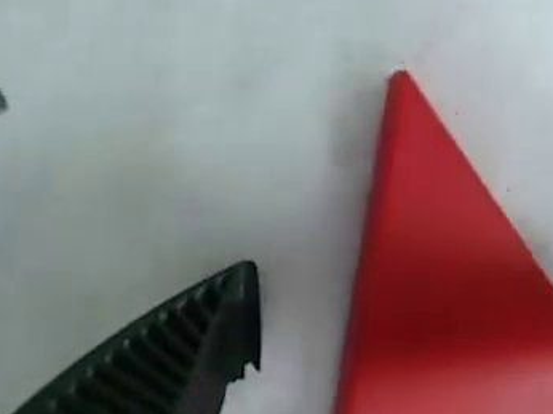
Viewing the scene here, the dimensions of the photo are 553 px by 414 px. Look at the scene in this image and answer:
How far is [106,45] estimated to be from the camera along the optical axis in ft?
0.426

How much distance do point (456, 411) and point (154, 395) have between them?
70 millimetres

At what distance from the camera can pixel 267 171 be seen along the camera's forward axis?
0.450 feet

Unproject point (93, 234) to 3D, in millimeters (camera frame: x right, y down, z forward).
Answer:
(-34, 5, 135)

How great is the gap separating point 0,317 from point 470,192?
0.091m

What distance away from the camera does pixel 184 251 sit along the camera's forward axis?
5.43 inches

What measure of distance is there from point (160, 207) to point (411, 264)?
49 millimetres

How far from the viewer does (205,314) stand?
11.5 cm

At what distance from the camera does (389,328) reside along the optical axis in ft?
0.458

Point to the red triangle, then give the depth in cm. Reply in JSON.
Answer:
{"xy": [445, 397], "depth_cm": 14.3}

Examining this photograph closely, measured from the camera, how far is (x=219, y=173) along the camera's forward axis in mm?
136

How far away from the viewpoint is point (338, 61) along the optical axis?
0.135 m

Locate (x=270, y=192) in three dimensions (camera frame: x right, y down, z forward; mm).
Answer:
(-1, -3, 138)

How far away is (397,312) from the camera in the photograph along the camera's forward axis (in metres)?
0.139

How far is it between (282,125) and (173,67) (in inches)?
0.90
